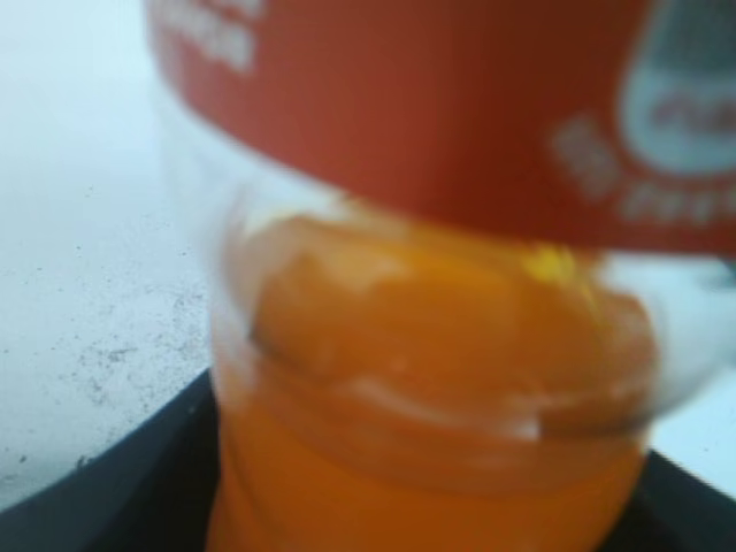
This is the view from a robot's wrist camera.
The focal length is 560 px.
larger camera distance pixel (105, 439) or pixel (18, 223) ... pixel (18, 223)
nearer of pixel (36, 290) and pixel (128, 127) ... pixel (36, 290)
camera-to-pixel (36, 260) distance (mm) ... 162
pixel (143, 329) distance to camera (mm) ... 146
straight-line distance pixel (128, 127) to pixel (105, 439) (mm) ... 137
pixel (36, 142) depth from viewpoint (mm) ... 207
